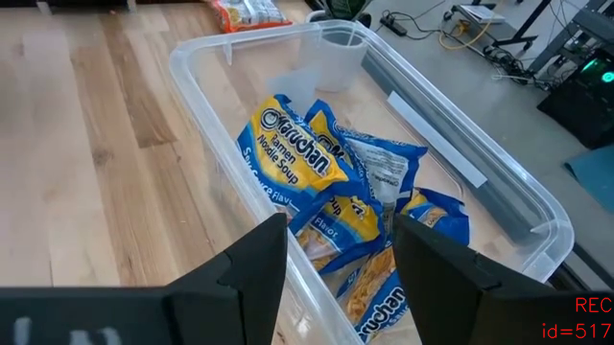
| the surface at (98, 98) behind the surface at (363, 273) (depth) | 14 cm |
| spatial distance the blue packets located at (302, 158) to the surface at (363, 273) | 10 cm |
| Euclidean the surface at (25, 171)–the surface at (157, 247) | 15 cm |
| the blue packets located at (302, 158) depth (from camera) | 25 cm |
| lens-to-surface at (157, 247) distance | 28 cm |
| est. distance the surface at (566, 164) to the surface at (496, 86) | 81 cm |
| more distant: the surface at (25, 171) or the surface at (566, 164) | the surface at (566, 164) |
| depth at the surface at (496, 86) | 251 cm |
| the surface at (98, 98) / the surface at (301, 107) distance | 25 cm |
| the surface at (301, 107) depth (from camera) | 31 cm |
